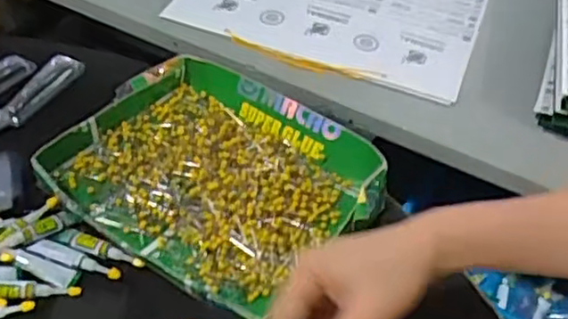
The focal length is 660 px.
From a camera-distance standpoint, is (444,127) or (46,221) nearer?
(46,221)

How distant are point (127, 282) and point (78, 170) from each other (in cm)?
13.0

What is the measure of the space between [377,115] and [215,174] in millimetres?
184

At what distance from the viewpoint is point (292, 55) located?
0.724 m

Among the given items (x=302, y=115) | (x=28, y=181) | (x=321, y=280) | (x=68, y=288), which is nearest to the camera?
(x=321, y=280)

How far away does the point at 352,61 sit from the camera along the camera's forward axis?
729mm

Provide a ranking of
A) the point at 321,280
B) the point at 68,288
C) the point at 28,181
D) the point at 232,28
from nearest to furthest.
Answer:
the point at 321,280 < the point at 68,288 < the point at 28,181 < the point at 232,28

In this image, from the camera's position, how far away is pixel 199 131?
63.4cm

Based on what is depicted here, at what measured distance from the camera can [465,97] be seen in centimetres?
69.5

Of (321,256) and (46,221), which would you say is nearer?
(321,256)

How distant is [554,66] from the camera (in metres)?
0.711

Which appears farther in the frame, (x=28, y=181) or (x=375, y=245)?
(x=28, y=181)

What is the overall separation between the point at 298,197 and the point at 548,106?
0.893ft

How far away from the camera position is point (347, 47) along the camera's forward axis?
74.0cm

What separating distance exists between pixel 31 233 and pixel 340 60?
0.368 m

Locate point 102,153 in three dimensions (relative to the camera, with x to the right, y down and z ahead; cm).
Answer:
(-16.7, -0.5, 61.3)

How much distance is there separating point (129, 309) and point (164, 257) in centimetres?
5.2

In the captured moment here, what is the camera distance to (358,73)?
27.96 inches

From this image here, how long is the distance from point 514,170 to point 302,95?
22.2 centimetres

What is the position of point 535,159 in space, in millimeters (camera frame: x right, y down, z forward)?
(244, 0, 643)

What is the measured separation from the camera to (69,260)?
20.79 inches

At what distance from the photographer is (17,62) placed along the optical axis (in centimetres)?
70.1

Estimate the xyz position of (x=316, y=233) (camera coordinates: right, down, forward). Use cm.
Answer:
(2.7, 6.3, 56.7)
